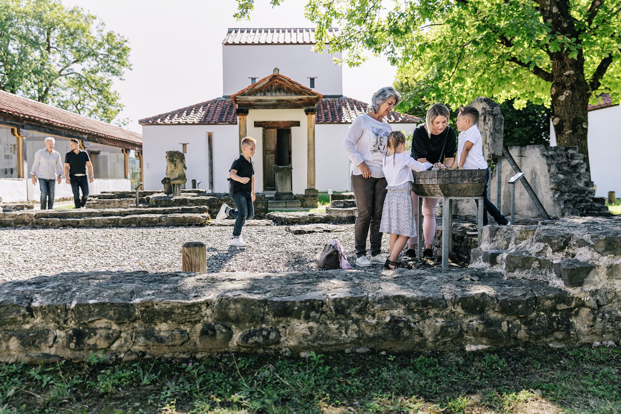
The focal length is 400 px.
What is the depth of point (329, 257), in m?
4.082
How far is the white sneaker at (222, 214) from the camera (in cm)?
759.8
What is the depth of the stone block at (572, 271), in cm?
263.7
